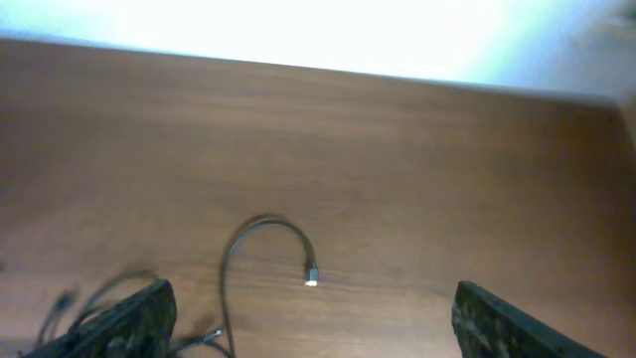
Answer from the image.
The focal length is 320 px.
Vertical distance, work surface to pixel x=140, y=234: 0.0 cm
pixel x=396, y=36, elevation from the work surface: 10.7 cm
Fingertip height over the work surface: 41.4 cm
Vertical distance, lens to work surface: 51.5 cm
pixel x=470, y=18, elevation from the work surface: 16.2 cm
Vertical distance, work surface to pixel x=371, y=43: 8.3 cm
